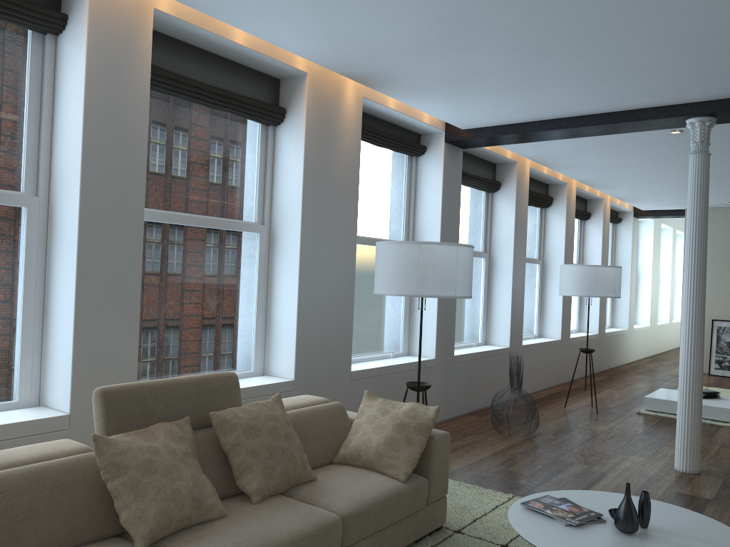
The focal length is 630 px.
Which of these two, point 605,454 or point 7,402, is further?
point 605,454

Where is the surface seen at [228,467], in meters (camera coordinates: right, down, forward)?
(-0.66, 0.94, 3.07)

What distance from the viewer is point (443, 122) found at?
253 inches

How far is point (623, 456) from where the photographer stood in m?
5.53

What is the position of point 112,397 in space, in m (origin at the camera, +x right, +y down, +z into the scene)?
(-1.11, 0.54, 2.77)

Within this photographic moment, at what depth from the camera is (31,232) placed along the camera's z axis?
351 cm

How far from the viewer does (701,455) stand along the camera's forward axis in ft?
18.7

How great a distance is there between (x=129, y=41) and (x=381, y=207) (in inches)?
123

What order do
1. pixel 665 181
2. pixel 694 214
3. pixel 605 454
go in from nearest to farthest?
pixel 694 214 < pixel 605 454 < pixel 665 181

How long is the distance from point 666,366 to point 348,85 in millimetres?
9823

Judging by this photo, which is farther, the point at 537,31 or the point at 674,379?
the point at 674,379

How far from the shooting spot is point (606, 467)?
5.18m

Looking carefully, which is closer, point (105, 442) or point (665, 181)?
point (105, 442)

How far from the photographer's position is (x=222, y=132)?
15.2ft

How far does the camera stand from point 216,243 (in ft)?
15.0

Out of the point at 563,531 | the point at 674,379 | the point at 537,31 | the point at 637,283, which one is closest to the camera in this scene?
the point at 563,531

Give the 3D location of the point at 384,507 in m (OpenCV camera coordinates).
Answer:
(0.10, 1.17, 3.17)

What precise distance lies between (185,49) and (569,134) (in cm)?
354

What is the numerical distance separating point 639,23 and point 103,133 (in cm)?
309

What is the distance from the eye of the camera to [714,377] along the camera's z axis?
35.8 feet

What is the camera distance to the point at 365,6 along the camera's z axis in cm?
356

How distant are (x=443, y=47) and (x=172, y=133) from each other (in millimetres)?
1890

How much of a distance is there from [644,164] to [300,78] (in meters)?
4.84
